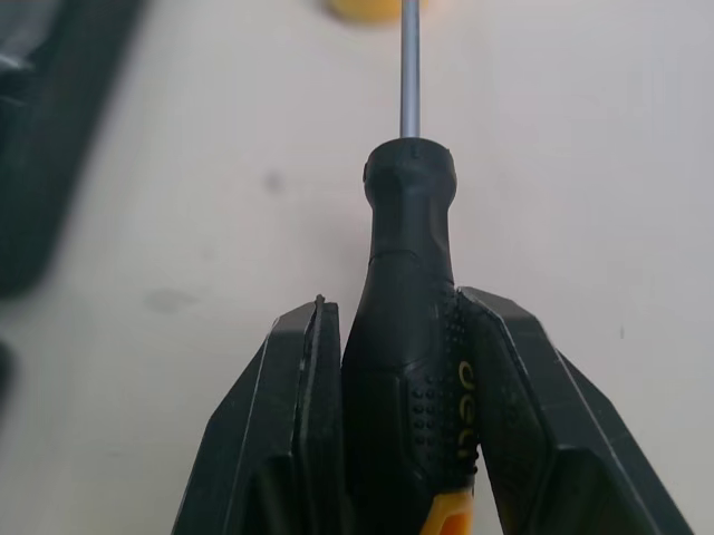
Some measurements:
By my estimate, the spot at (366, 464) is 74mm from the camera.
Between the screwdriver near (409, 280) and the spot at (19, 236), the one that comes first in depth is the screwdriver near (409, 280).
The spot at (417, 172) is at a depth of 96mm.
The picture puts the spot at (402, 392) at a depth of 74mm.
The segment joining the spot at (366, 464) and the screwdriver near (409, 280) has a length of 34mm.
The spot at (235, 389) has a depth from the camera of 64mm.
The camera depth at the spot at (32, 52) is 163mm.
The spot at (253, 398) is at a depth of 63mm.
